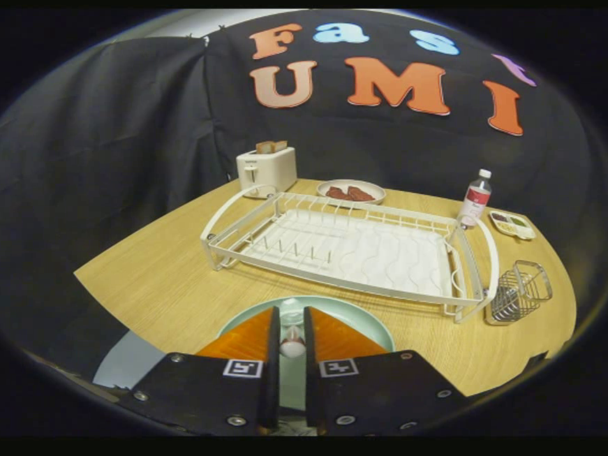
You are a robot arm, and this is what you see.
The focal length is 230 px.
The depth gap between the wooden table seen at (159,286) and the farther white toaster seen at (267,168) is 11 inches.
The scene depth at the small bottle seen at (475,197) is 17 inches.
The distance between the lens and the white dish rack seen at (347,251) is 17 inches.
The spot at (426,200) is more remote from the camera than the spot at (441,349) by 18 inches.
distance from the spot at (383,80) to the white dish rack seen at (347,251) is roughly 26 inches
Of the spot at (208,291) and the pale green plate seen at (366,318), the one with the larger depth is the spot at (208,291).
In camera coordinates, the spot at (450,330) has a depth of 10 inches.
